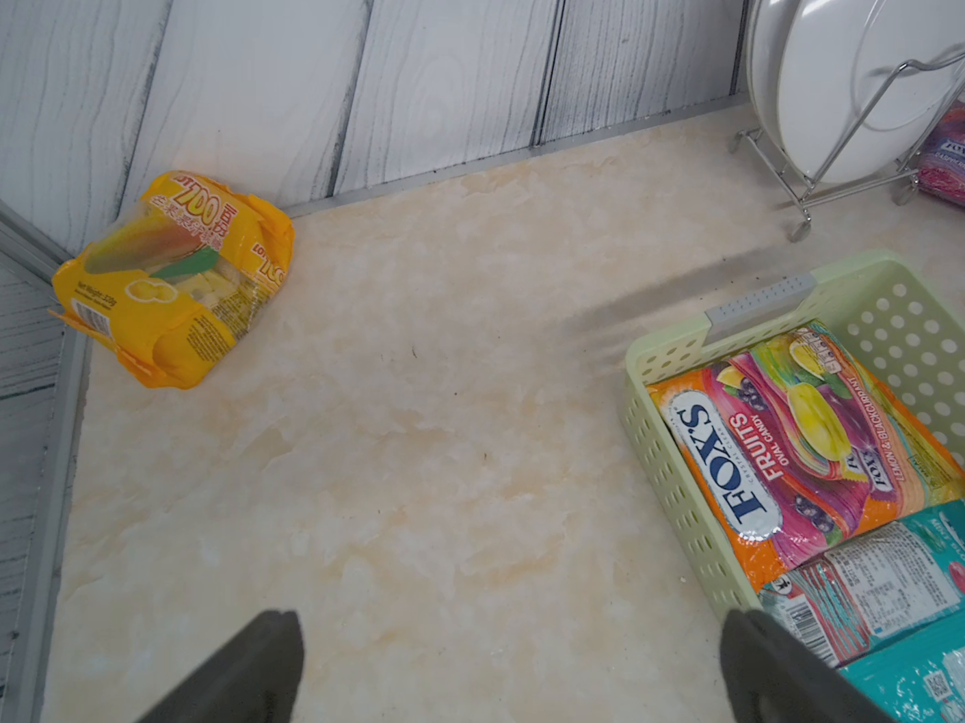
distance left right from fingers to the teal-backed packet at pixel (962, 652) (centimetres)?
right 26.1 cm
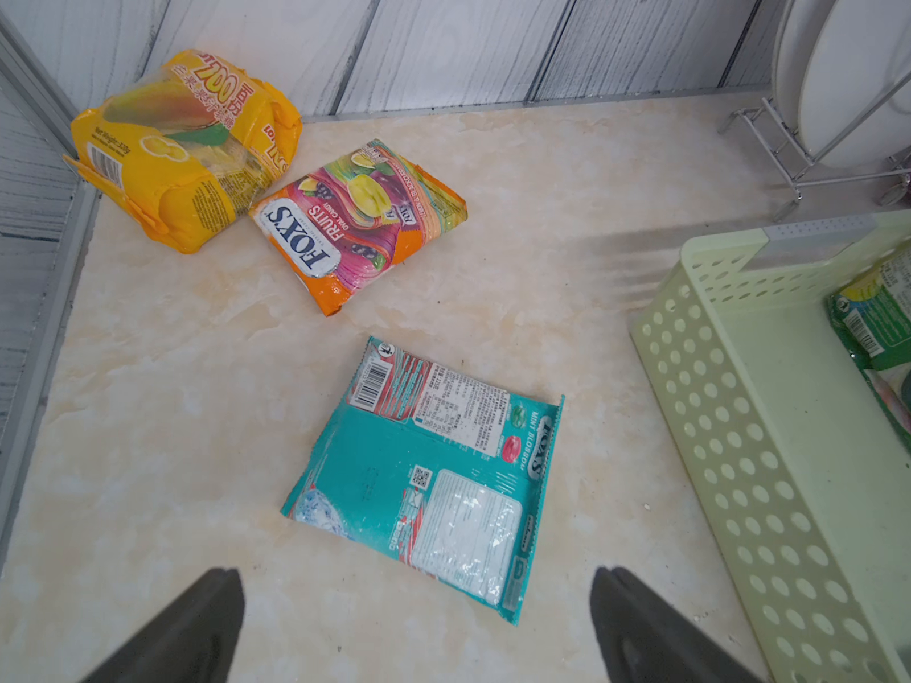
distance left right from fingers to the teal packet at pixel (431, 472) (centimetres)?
right 1.7 cm
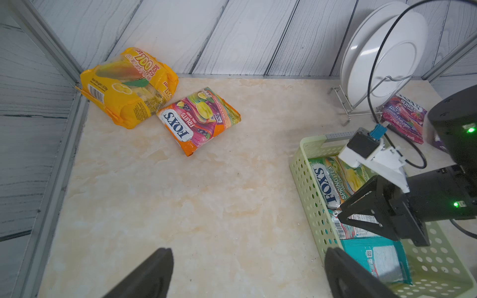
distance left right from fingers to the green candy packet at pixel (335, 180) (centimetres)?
right 19.8 cm
